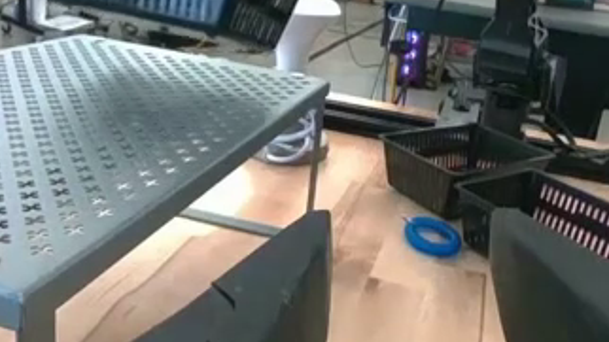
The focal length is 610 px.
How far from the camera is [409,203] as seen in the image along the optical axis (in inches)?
23.62

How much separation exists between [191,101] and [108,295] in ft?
0.472

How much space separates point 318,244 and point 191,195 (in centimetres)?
19.6

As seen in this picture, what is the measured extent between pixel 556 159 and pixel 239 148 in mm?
518

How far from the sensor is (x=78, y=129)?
12.69 inches

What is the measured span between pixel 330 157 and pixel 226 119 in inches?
13.76

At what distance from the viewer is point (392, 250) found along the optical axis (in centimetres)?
51.1

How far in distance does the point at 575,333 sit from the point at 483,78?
675 mm

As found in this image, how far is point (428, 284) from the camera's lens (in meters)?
0.465

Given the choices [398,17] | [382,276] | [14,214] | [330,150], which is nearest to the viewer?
[14,214]

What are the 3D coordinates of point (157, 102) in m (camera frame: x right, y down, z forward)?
(-0.087, -0.041, 0.376)

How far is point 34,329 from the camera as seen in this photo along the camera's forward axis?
0.199 metres

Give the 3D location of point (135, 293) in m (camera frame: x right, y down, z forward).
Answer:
(-0.112, 0.081, 0.428)

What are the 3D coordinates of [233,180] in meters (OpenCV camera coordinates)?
(-0.069, 0.008, 0.618)

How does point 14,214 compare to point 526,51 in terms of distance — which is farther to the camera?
point 526,51

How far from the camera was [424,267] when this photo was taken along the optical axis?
1.603ft

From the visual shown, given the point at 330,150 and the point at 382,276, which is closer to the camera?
the point at 382,276

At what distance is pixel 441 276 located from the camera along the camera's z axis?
47.8 cm

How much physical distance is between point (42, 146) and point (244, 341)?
0.262m

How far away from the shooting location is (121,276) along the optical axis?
1.467ft

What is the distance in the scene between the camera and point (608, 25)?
1.004 meters

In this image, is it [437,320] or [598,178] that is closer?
[437,320]

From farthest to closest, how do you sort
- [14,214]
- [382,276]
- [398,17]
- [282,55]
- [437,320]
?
[398,17]
[282,55]
[382,276]
[437,320]
[14,214]
